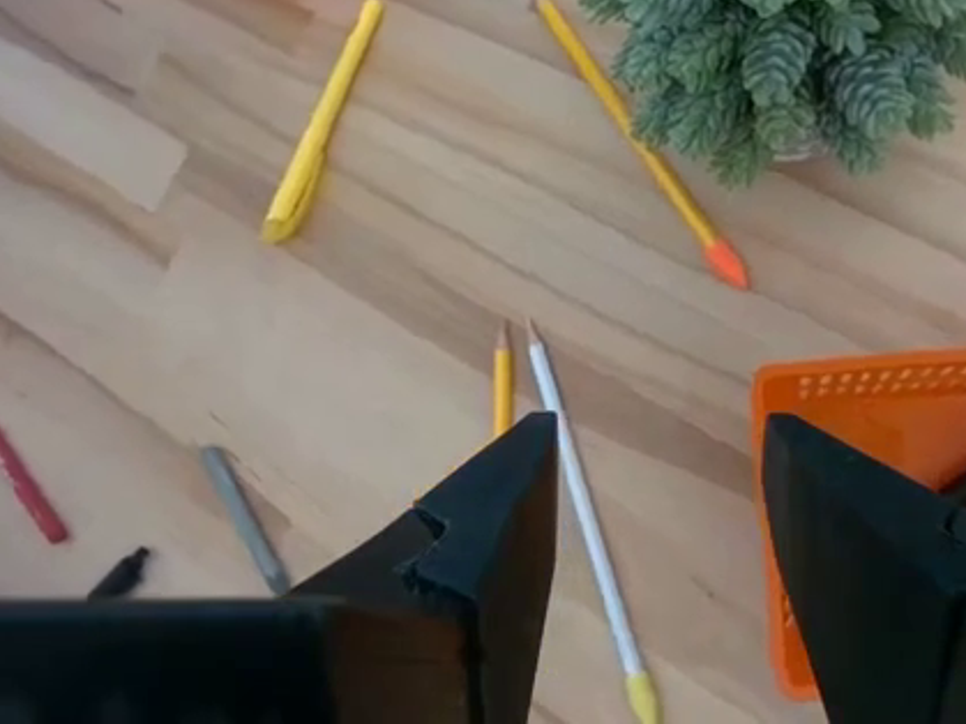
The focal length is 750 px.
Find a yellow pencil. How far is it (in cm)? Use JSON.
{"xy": [289, 208], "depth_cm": 37.7}
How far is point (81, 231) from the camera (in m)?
0.419
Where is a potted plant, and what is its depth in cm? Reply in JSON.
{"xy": [805, 5], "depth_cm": 22.0}
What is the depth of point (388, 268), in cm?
37.0
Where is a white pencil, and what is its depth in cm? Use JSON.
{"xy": [637, 679], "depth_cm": 31.2}
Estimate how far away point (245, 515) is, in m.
0.366
